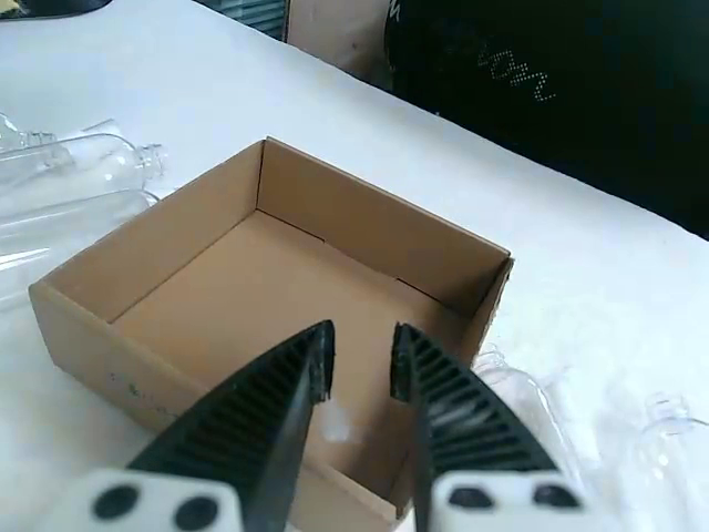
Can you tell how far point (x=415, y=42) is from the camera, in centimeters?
59.9 cm
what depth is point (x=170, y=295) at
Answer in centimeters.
25.3 cm
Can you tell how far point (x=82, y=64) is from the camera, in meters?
0.392 m
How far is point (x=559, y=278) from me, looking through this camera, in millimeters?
343 mm
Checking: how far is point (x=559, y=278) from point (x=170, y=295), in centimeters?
24.9 cm
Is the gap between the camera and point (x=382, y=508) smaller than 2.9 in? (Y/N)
N
